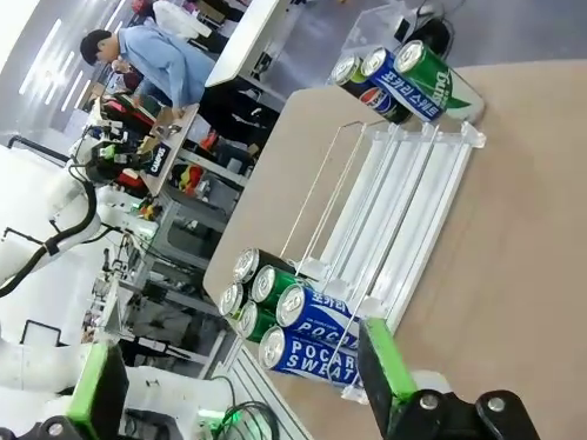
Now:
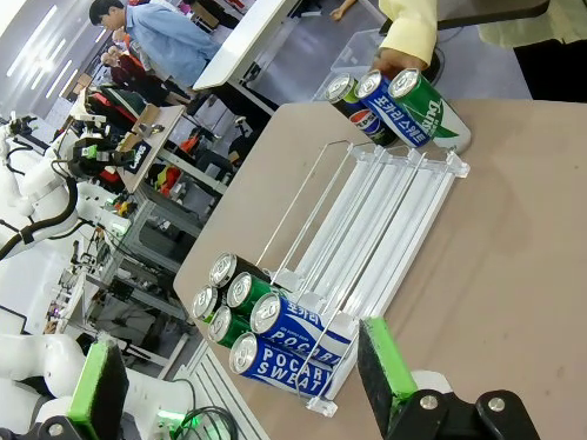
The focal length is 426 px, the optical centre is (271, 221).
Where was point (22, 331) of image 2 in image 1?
[58, 343]
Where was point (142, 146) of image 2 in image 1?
[162, 148]
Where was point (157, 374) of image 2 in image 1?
[197, 373]
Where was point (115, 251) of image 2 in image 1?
[145, 254]
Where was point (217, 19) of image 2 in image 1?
[222, 14]
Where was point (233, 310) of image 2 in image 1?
[259, 304]
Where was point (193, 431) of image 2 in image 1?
[234, 427]
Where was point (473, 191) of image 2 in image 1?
[491, 159]
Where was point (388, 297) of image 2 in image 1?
[415, 277]
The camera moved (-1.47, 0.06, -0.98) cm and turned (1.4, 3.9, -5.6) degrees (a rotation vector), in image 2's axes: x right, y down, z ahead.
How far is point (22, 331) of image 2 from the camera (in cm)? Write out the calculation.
Same point in image 1: (58, 343)
Lens distortion: too large to triangulate
Estimated depth: about 120.9 cm
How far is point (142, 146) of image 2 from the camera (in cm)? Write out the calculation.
Same point in image 1: (162, 148)
Lens distortion: small
Without the rotation = (162, 148) rotated by (-1.4, -3.9, 5.6) degrees = (138, 145)
Shift in x = 138 - 142 = -4 px, too small to triangulate
Estimated depth: about 270.6 cm
